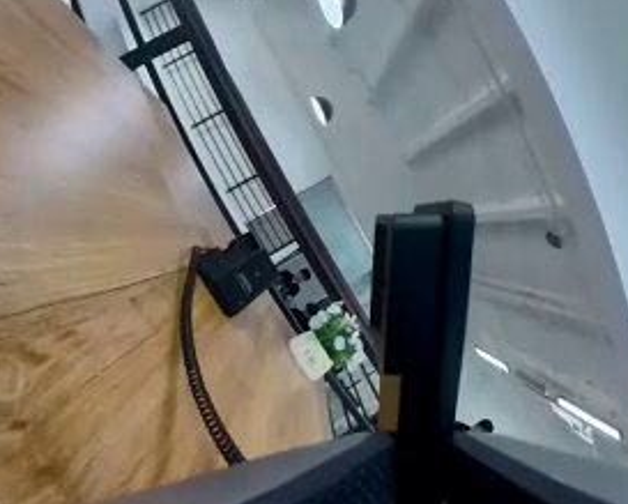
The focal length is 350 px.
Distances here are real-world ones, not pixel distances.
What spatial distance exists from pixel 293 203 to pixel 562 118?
4.007 ft

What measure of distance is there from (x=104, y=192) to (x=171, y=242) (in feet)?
0.522

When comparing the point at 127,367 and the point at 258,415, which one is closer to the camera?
the point at 127,367

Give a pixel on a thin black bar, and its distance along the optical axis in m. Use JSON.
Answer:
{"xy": [424, 293], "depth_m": 0.092}

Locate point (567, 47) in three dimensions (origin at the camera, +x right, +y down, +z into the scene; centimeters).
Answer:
(112.1, -99.0, 119.1)

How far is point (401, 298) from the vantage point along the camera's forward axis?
93 mm

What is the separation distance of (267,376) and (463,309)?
25.10 inches

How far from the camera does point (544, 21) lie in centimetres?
118.9

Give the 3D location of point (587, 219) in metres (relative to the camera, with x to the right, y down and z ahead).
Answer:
(1.289, -0.162, 1.315)

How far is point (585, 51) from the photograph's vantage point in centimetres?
118.8

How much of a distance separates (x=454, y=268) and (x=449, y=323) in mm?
16

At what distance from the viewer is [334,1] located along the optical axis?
2675 mm

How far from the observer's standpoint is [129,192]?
0.537 metres

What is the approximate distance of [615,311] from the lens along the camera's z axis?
1354mm

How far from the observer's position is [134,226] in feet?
1.628

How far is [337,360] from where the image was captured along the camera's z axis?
2.976 ft
